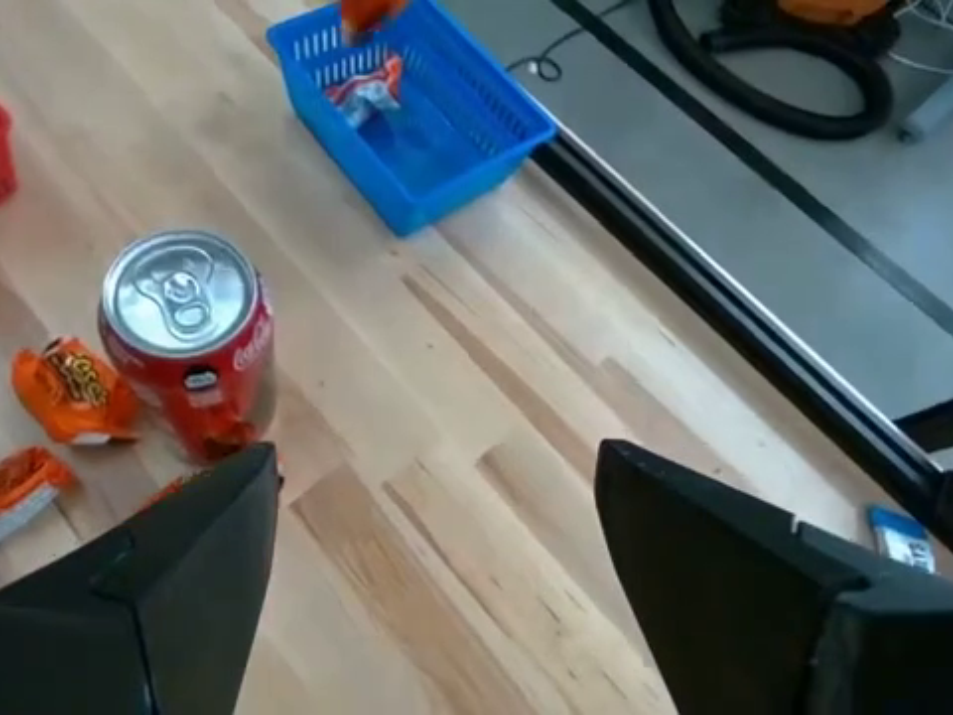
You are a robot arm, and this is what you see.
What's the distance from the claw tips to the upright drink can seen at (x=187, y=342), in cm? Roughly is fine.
Roughly 14 centimeters.

